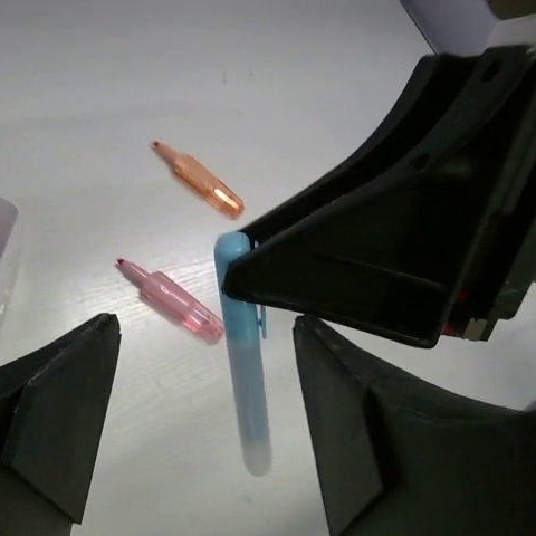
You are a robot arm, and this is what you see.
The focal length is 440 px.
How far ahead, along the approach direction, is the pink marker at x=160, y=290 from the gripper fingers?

0.154 m

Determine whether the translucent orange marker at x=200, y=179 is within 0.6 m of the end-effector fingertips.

yes

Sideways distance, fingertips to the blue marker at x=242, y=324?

right: 0.014 m

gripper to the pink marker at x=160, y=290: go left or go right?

left

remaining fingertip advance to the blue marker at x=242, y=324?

0.014 m

